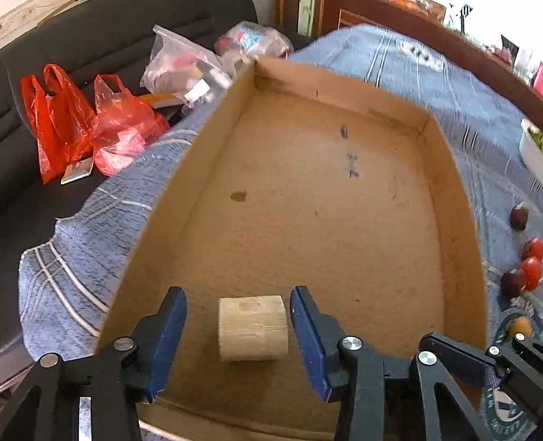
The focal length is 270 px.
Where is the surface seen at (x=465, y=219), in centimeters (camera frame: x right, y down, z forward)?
(15.6, -0.2, 17.1)

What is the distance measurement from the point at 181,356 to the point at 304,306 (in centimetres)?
7.2

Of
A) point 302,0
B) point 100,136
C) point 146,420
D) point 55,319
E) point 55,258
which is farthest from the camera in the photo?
point 302,0

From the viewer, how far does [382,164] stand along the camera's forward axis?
0.224 meters

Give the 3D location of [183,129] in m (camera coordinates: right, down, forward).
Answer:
(-0.080, -0.085, 0.226)

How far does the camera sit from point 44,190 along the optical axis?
58.5cm

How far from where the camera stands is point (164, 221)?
0.135 meters

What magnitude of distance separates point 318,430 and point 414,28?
106.9cm

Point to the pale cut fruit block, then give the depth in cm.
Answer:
(253,328), 10.9 cm

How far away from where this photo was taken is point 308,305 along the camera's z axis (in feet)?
0.340

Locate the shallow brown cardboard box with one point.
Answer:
[336,208]

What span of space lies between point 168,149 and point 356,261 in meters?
0.171

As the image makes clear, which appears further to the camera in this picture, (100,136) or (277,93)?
(100,136)

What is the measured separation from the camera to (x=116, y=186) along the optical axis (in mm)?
194

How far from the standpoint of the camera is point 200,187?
17.4 centimetres

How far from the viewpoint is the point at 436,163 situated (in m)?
0.223

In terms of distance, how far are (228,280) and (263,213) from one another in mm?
52

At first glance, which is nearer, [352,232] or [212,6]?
[352,232]

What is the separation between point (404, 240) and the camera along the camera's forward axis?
182mm
